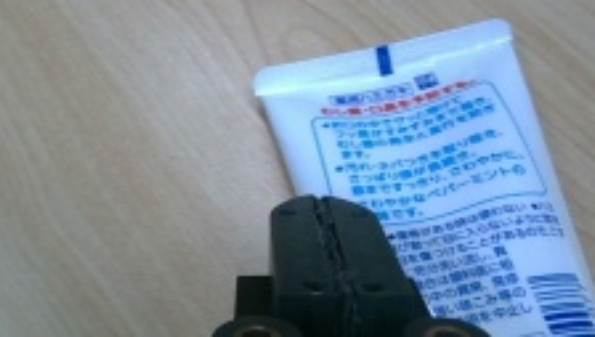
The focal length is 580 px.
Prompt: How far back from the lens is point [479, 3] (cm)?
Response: 15.2 cm

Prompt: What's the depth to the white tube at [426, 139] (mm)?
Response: 136 mm

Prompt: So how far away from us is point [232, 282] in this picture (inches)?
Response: 5.0 in

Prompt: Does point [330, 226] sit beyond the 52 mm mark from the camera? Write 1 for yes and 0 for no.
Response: 1

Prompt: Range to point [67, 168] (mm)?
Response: 140 mm

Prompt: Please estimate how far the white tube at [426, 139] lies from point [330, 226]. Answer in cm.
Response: 5.1 cm

